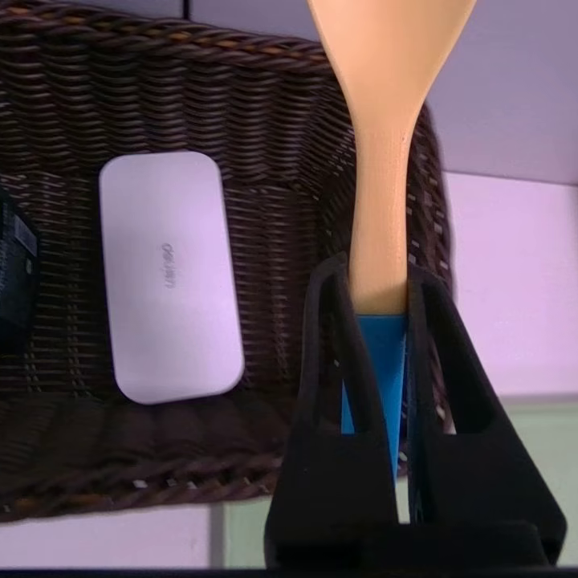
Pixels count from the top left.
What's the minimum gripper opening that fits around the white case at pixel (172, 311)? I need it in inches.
2.5
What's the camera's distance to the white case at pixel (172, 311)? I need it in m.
0.262
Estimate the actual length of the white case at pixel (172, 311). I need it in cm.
13.4
